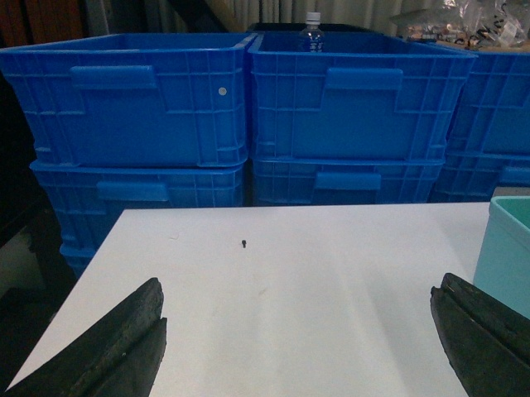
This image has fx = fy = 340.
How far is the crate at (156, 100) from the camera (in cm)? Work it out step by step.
True span ≈ 30.3 cm
Edges: (19, 100), (247, 100)
Span in pixels = 247 − 19 = 228 px
Depth = focal length × true span / span in pixels = 340 × 30.3 / 228 = 45.2 cm
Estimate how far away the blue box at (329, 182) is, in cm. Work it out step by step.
True span ≈ 29.3 cm
Edges: (253, 182), (432, 184)
Span in pixels = √((432 − 253)² + (184 − 182)²) = 179 px
Depth = focal length × true span / span in pixels = 340 × 29.3 / 179 = 55.7 cm
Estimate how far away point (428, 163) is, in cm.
52.2
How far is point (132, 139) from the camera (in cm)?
46.5
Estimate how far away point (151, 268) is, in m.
0.393
